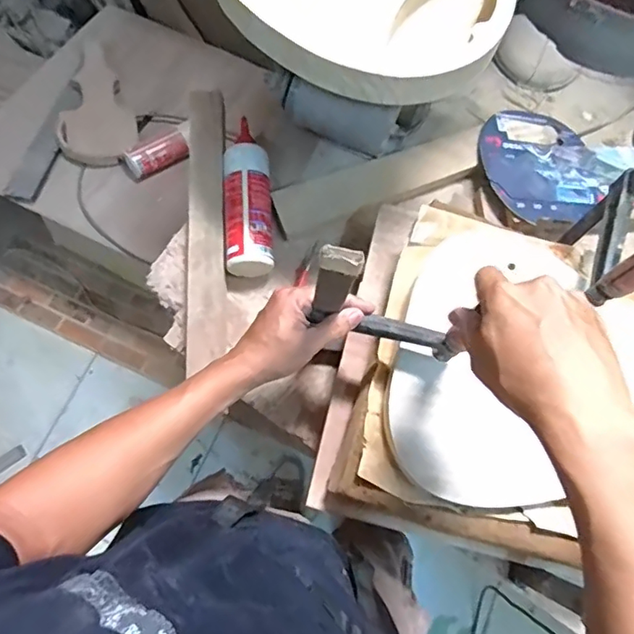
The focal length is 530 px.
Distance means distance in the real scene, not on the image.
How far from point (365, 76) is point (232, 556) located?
0.431 meters

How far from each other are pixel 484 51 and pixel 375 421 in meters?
0.393

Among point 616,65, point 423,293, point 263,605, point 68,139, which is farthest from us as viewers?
point 68,139

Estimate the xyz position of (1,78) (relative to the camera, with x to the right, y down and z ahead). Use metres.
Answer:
(-0.792, -0.598, 1.330)

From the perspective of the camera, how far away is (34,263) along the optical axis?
149.4 cm

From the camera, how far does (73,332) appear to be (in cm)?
146.9

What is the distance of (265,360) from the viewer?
0.508m

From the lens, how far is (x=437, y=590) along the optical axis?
1.252 meters

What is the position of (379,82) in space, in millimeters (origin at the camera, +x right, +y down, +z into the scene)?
(60, -224, 507)

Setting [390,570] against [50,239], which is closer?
[390,570]

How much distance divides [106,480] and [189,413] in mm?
87

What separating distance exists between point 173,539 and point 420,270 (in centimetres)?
40.7

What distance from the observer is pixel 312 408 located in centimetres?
71.9

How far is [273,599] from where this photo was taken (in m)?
0.355

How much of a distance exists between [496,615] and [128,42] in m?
1.688

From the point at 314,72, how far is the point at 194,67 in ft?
3.172

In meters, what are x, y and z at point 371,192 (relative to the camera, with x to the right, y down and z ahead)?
(0.081, -0.183, 0.782)

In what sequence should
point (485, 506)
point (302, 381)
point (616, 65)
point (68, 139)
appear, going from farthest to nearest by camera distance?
point (68, 139)
point (616, 65)
point (302, 381)
point (485, 506)

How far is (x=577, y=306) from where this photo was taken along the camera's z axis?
334 mm

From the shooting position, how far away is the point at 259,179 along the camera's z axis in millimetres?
750

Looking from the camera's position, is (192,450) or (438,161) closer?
(438,161)

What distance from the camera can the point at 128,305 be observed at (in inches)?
59.31

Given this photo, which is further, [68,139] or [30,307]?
[30,307]
